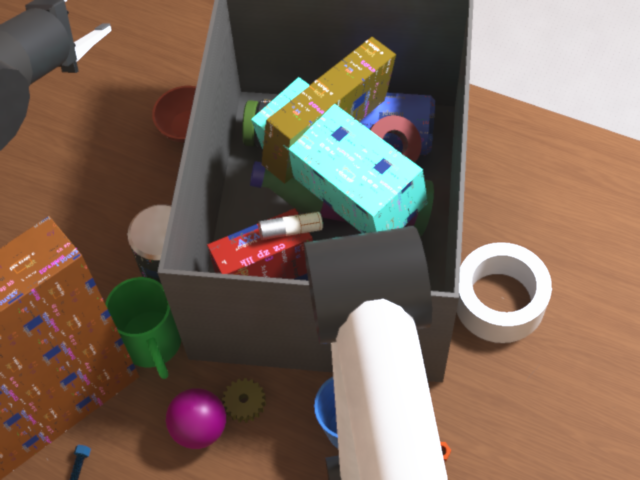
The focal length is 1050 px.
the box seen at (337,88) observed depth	118.8 centimetres
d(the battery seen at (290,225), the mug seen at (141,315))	23.1 centimetres
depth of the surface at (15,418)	110.0 centimetres
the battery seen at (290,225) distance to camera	117.2 centimetres
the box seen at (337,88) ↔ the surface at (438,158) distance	23.2 centimetres
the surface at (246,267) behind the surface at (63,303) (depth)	16.2 centimetres
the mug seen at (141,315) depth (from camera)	126.6 centimetres
